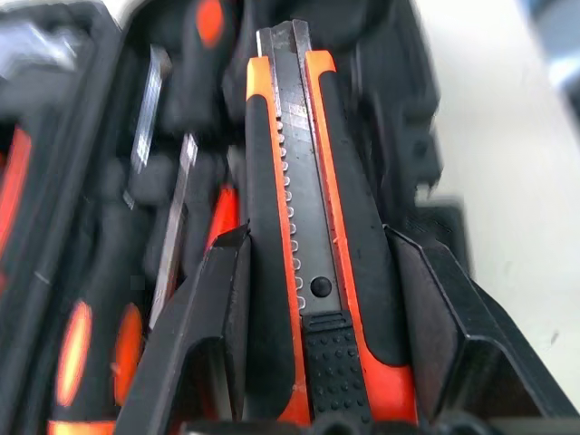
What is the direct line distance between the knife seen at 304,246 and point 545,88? Around 13.0 centimetres, point to point.
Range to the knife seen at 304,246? The depth is 8.8 centimetres.
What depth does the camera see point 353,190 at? 9.0 centimetres.
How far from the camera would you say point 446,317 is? The depth is 6.0 centimetres.
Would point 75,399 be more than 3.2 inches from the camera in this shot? Yes.
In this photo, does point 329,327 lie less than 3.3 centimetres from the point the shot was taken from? No.
